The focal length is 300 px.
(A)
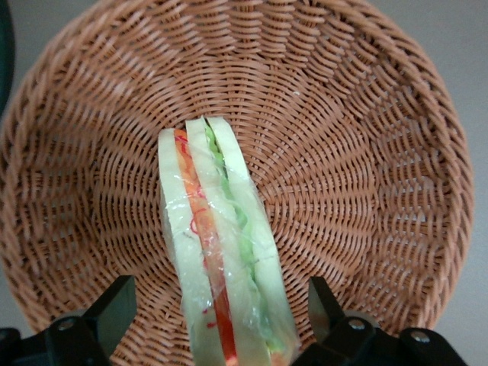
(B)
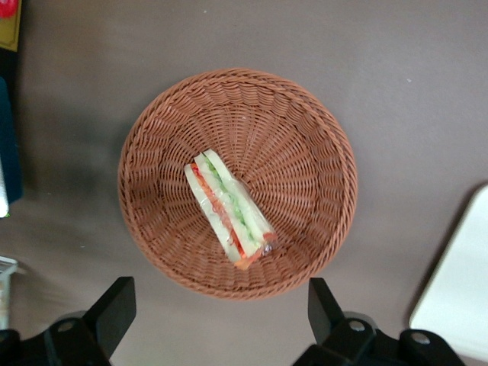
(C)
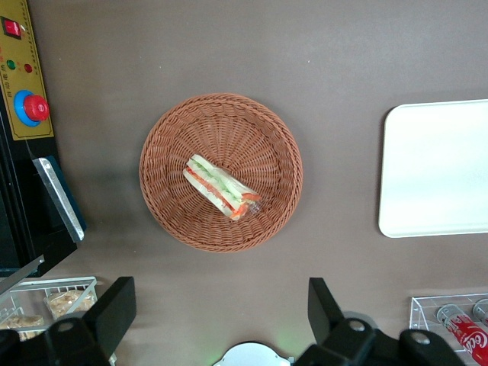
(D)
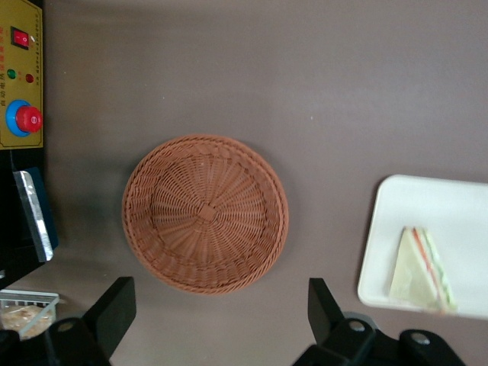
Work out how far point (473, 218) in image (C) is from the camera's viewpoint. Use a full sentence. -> Point (473, 218) in image (C) is at a depth of 599 millimeters.
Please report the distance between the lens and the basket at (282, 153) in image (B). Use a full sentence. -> The depth of the basket at (282, 153) in image (B) is 383 millimeters.
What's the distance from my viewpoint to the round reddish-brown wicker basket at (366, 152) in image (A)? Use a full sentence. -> The depth of the round reddish-brown wicker basket at (366, 152) in image (A) is 221 millimeters.
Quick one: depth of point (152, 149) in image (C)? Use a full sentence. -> From the lens, point (152, 149) in image (C) is about 526 millimeters away.
